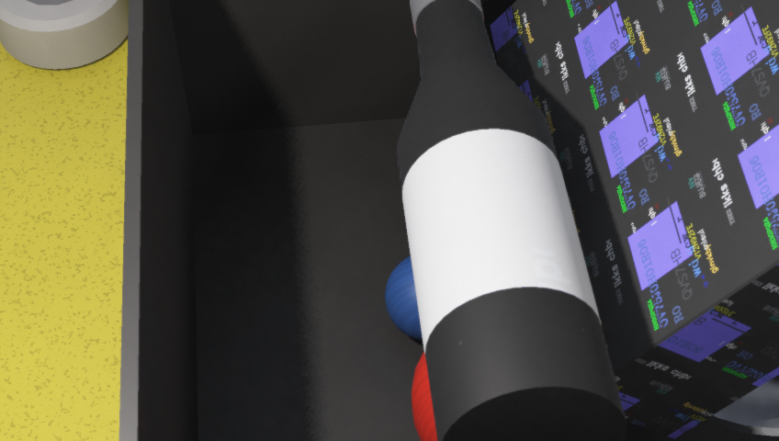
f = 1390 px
The bottle at (496, 251) and the spot at (404, 387) differ in depth, and the closer of them is the bottle at (496, 251).
Of the two, the spot at (417, 426) and the spot at (618, 407), the farther is the spot at (417, 426).
Along the camera's viewing axis, the spot at (537, 124) is 20.1 inches out.
From the viewpoint of this photo, the spot at (287, 388) is 23.9 inches away.
The image puts the spot at (641, 291) at a depth of 19.5 inches.
The spot at (751, 118) is at a depth of 18.9 inches.
